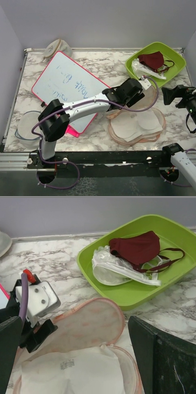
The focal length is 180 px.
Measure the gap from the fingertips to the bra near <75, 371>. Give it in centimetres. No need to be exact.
32
